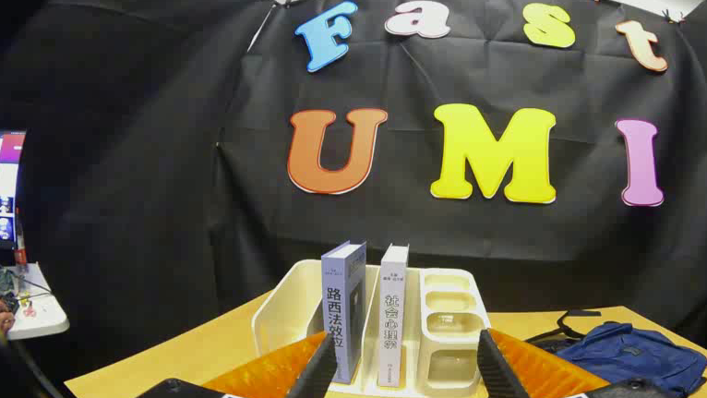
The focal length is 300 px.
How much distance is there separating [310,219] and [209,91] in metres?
0.601

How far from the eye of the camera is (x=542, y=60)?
64.8cm

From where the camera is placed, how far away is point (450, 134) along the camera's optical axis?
2.394ft

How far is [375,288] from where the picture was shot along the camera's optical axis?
50.6cm

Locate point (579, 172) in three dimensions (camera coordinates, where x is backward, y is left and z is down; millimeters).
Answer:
(-596, -583, -90)

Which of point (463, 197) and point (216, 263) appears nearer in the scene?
point (463, 197)

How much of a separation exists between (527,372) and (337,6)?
48.01 inches

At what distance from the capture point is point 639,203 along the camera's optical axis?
1.619ft

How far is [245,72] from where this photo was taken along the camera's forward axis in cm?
92.3

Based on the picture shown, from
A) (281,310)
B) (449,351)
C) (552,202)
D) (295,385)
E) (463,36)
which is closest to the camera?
(295,385)

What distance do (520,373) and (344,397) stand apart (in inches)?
13.55

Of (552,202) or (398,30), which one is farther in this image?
(398,30)

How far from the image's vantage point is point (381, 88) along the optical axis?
2.640 feet

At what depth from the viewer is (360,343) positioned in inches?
17.80

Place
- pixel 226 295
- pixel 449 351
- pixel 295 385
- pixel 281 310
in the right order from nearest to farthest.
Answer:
pixel 295 385 → pixel 449 351 → pixel 281 310 → pixel 226 295

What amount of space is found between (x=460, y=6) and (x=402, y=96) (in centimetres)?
47.3

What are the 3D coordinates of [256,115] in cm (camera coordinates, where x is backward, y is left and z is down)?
(-88.4, 32.6, -30.4)

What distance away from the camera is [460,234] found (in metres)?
0.701

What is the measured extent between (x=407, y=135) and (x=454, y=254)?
38.2 centimetres

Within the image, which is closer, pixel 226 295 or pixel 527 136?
pixel 527 136

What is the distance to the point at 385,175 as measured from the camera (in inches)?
30.39

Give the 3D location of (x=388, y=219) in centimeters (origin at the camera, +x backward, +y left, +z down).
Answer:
(-75.9, -9.0, 6.0)

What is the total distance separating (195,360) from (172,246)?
0.502 m
